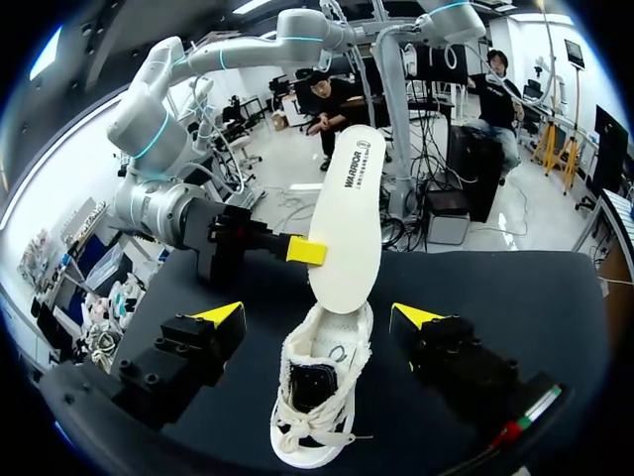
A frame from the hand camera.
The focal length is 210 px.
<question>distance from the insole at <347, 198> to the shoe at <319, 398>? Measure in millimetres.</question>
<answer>Approximately 210 millimetres.</answer>
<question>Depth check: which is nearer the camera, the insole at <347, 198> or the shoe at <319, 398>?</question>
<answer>The shoe.</answer>
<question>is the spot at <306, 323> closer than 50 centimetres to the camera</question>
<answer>Yes.</answer>
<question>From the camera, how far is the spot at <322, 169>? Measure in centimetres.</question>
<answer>Approximately 219.3 centimetres.</answer>
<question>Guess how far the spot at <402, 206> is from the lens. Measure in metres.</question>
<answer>Approximately 1.182 metres.</answer>
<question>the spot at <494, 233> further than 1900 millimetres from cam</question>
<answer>No.</answer>
